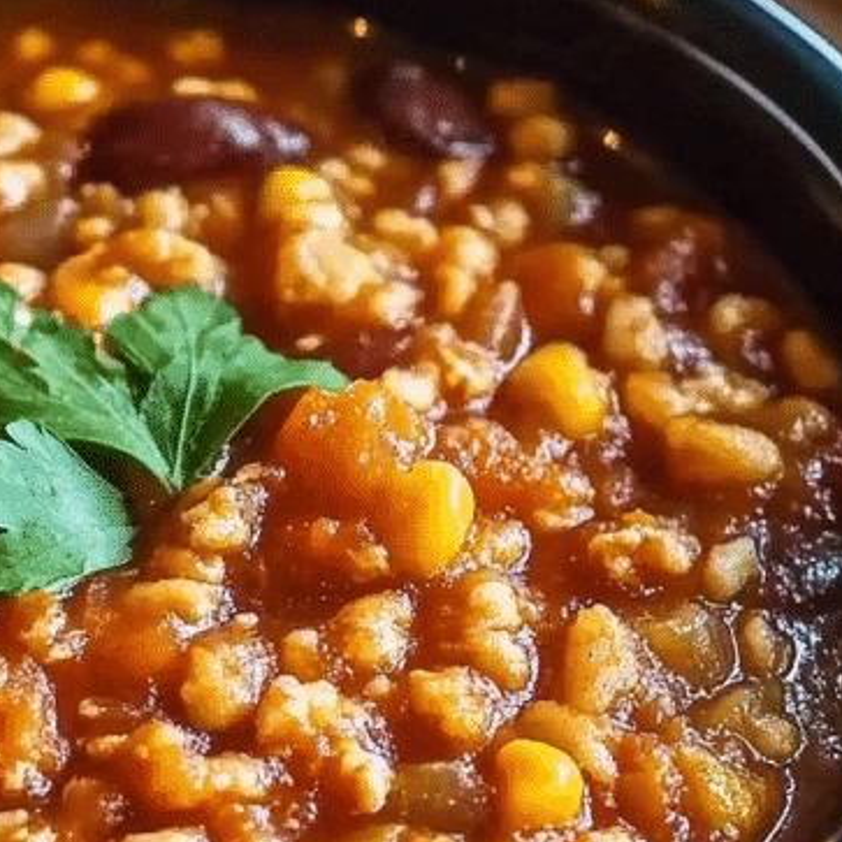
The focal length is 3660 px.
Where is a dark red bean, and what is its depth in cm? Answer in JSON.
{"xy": [186, 142], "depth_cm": 31.5}
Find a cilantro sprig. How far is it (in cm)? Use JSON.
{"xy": [84, 418], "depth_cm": 28.7}
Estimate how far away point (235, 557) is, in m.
0.281
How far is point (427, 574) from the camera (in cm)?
28.0
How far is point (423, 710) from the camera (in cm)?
27.1
